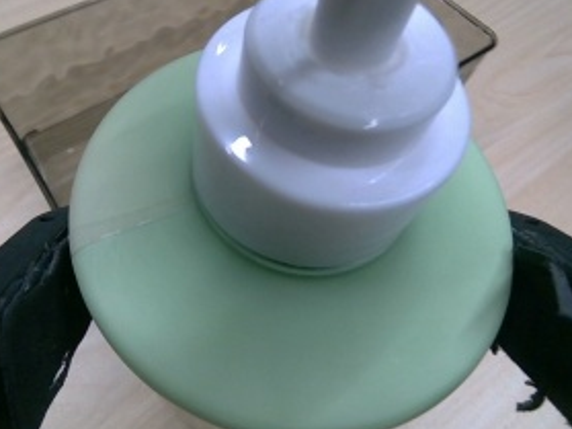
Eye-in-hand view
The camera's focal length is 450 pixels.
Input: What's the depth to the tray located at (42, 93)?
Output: 10.4 inches
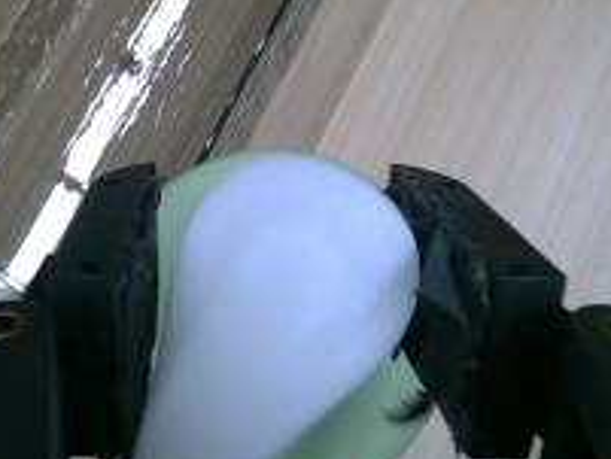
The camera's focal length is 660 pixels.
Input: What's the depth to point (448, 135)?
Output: 13.9 inches
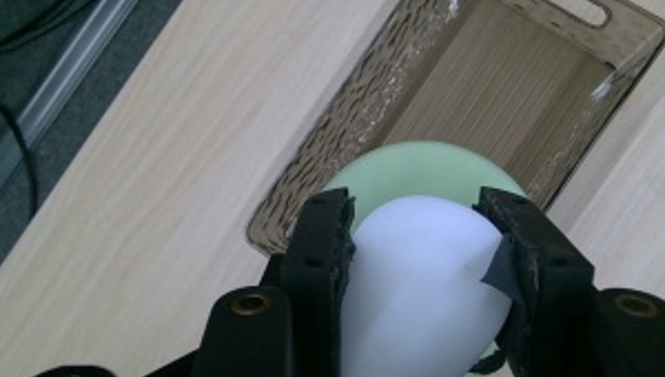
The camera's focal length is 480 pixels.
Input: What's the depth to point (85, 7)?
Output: 45.6 inches
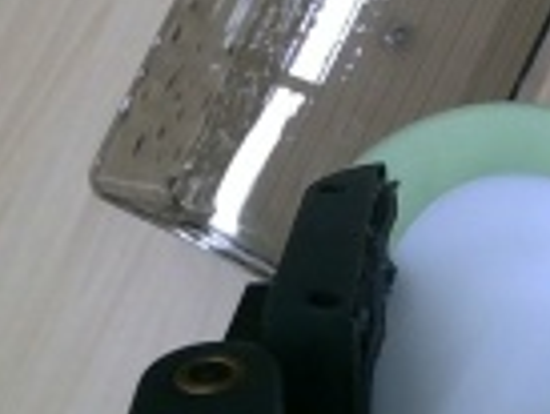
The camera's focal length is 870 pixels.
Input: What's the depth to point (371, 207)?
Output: 3.9 inches
